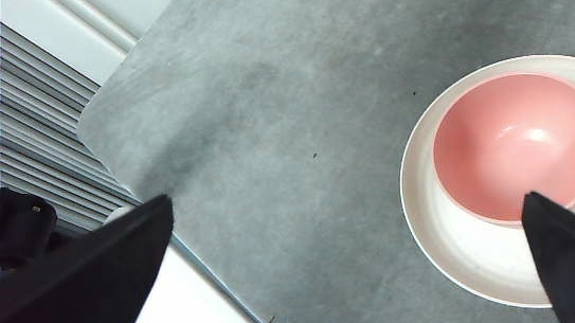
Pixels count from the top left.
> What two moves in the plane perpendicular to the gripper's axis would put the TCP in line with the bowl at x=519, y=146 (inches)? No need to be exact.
Right by 6 in and down by 4 in.
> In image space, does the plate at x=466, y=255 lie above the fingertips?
No.
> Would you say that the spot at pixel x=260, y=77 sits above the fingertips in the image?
Yes.
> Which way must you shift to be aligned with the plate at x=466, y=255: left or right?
Right.
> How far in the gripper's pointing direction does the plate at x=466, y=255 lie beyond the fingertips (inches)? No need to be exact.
8 in.
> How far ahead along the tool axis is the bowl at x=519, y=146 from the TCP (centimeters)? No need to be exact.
25 cm.
